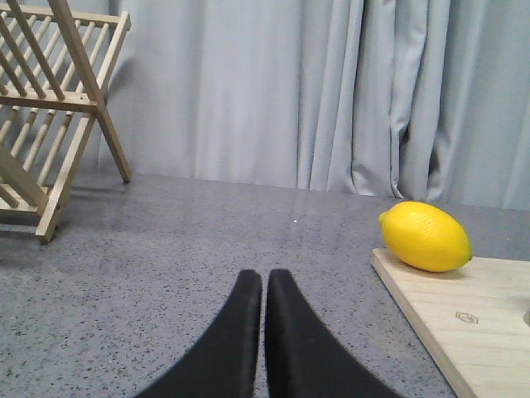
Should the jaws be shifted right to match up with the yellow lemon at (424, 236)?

yep

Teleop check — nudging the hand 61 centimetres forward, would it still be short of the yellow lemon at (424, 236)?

nope

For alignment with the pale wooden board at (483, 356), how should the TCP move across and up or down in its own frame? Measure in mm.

Move the gripper 151 millimetres to the right and 139 millimetres down.

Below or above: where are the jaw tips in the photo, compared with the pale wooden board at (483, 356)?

In the photo, the jaw tips are above the pale wooden board at (483, 356).

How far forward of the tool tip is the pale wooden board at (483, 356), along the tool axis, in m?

That'd be 0.124 metres.

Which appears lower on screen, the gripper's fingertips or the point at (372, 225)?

In the camera image, the gripper's fingertips appear lower than the point at (372, 225).

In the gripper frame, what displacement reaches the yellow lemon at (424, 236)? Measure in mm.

Using the gripper's own axes, the move from the fingertips to the yellow lemon at (424, 236) is 154 millimetres to the right, 112 millimetres down and 246 millimetres forward.

